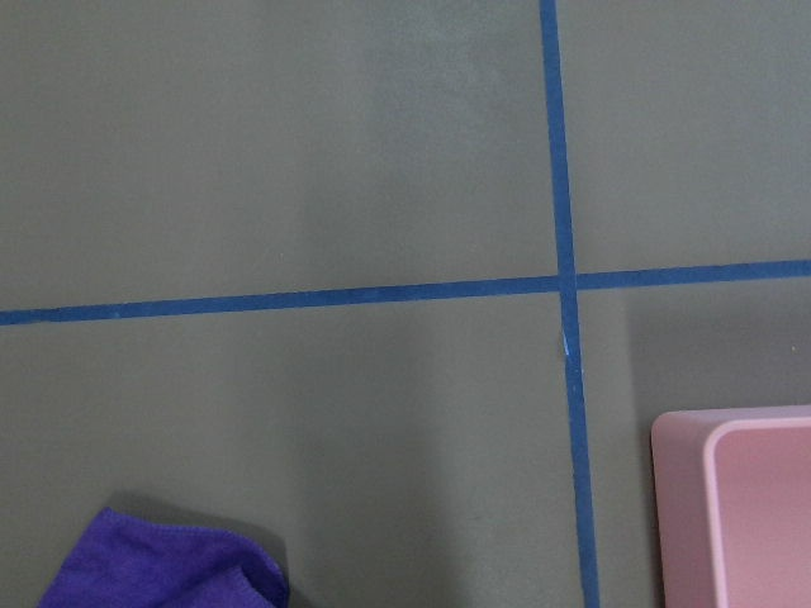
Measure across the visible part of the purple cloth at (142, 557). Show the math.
Real size ≈ 13.0 cm
Edges: (67, 557), (269, 557)
Size in the image = 269 - 67 = 202 px
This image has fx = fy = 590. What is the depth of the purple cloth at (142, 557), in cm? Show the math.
Depth = focal length * real size / size in the image = 590 * 13.0 / 202 = 38.0 cm
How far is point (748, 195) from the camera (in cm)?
35.1
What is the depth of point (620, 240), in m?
0.357
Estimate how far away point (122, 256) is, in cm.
38.7
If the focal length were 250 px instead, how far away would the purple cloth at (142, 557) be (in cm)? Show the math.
Depth = focal length * real size / size in the image = 250 * 13.0 / 202 = 16.1 cm
